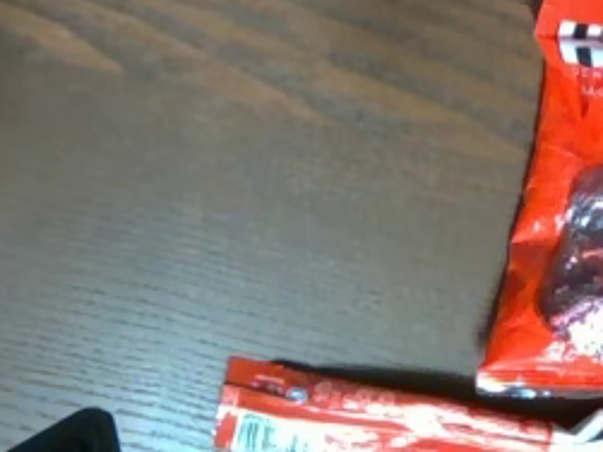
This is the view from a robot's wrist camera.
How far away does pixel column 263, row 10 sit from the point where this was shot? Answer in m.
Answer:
about 0.292 meters
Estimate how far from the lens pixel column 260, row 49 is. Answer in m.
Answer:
about 0.293 meters
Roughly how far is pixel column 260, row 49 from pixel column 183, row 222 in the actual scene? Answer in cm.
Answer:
about 7.0 centimeters
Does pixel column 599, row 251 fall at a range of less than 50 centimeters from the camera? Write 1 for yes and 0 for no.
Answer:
1
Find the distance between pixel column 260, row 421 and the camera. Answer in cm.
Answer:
about 29.8 centimeters
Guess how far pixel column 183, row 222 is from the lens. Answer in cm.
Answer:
about 29.9 centimeters
